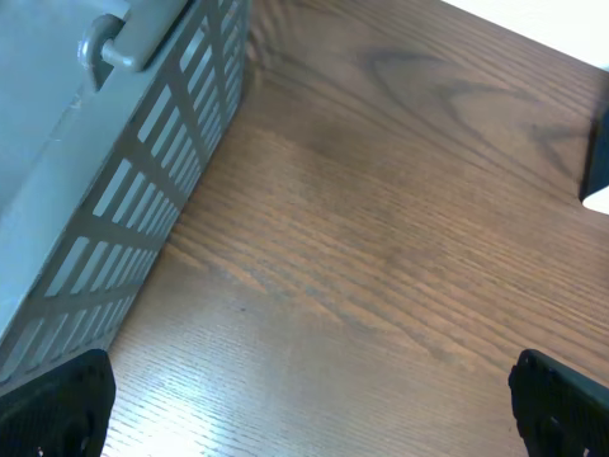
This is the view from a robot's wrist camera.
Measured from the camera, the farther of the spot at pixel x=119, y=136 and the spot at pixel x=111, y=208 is the spot at pixel x=111, y=208.
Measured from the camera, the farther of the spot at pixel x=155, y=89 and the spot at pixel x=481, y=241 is the spot at pixel x=481, y=241.
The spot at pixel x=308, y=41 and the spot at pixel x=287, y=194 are 16 cm apart.
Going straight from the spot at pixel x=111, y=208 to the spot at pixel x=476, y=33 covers 42 cm.
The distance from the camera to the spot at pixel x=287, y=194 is 39 cm.
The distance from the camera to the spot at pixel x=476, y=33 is 43 cm.
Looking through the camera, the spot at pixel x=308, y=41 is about 42 cm away.
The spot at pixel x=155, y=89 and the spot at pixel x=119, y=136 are 3 cm apart.
